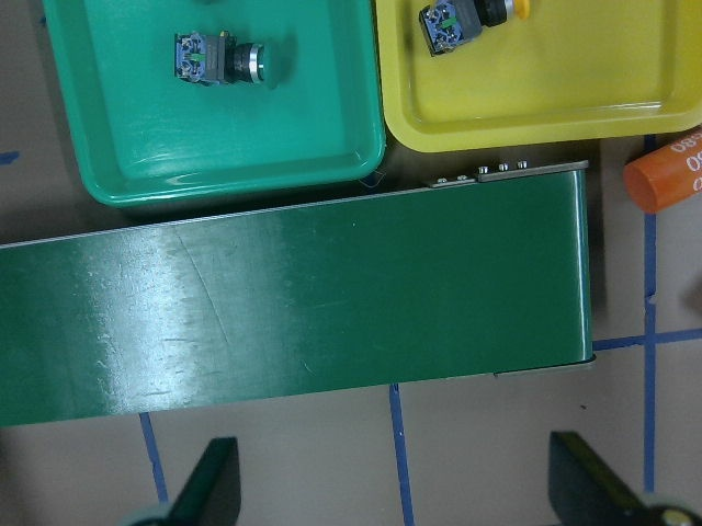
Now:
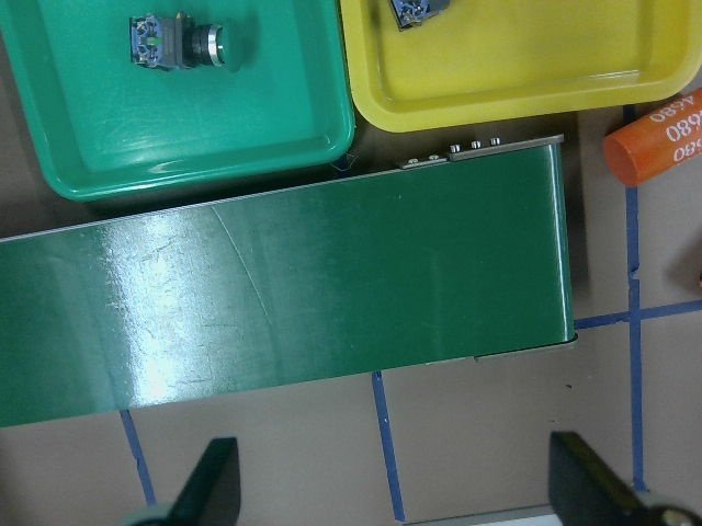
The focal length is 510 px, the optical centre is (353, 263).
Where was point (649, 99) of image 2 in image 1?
[670, 130]
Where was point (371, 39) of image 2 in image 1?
[404, 63]
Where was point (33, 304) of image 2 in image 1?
[67, 304]
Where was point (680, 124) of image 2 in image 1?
[700, 155]
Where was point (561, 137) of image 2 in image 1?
[585, 163]
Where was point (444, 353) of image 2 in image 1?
[465, 368]
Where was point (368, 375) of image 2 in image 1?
[384, 388]
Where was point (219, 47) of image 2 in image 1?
[260, 66]
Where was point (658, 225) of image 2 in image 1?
[675, 251]
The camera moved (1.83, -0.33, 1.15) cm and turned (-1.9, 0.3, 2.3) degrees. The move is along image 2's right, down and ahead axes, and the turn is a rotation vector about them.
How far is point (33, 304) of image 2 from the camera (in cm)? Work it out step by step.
Match in image 1: (67, 304)
Lens distortion: small
Corrected for the turn = (67, 304) rotated by (1.9, -0.3, -2.3) degrees = (66, 299)
Shift in x = 66 - 33 = 33 px
Pixels from centre = 66 - 353 = -287 px
Depth = (focal length * move right - pixels from centre * move ahead) / shift = (510 * 1.83 - (-287) * 1.15) / 33 = (933.3 - (-330.05)) / 33 = 1263.35 / 33 = 38.3 cm
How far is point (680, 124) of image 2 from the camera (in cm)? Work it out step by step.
Match in image 1: (700, 155)
Lens distortion: small
Corrected for the turn = (700, 155) rotated by (1.9, -0.3, -2.3) degrees = (694, 124)
Shift in x = 694 - 680 = 14 px
Pixels from centre = 694 - 353 = 341 px
Depth = (focal length * move right - pixels from centre * move ahead) / shift = (510 * 1.83 - 341 * 1.15) / 14 = (933.3 - 392.15) / 14 = 541.15 / 14 = 38.7 cm
